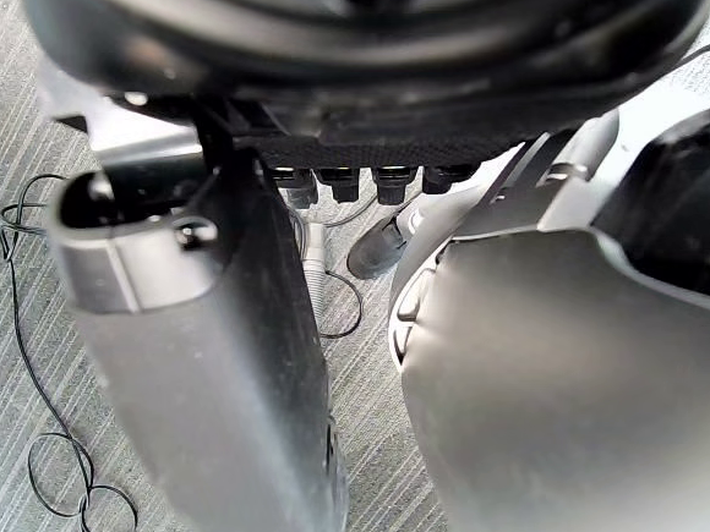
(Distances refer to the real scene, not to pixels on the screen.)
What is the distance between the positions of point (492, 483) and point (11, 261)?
0.94 meters

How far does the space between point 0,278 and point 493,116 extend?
0.96 metres

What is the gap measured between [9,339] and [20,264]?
152 millimetres

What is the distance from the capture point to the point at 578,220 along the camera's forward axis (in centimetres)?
7.0

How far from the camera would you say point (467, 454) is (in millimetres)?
59

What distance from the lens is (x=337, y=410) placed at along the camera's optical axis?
2.133 ft

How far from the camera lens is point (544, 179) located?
0.09 m

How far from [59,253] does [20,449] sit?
1019 millimetres

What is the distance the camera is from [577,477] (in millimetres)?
45

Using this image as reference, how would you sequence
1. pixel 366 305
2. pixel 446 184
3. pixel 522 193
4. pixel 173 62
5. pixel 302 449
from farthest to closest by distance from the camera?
1. pixel 366 305
2. pixel 446 184
3. pixel 522 193
4. pixel 302 449
5. pixel 173 62

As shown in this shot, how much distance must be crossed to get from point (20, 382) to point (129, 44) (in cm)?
96.7

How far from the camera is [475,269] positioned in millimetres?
76

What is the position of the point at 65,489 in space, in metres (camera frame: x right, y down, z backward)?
(-0.580, 0.450, -0.736)

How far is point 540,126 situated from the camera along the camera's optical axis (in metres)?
0.06

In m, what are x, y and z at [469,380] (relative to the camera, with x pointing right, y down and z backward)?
(0.019, 0.019, -0.062)

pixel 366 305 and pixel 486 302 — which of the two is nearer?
pixel 486 302

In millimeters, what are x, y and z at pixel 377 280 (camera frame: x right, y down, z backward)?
(38, 25, -624)

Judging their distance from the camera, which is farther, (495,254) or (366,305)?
(366,305)

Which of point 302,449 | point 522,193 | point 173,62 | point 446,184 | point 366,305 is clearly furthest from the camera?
point 366,305

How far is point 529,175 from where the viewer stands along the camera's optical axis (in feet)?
0.31

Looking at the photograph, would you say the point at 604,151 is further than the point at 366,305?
No

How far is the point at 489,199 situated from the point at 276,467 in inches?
3.66

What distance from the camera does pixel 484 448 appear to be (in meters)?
0.06
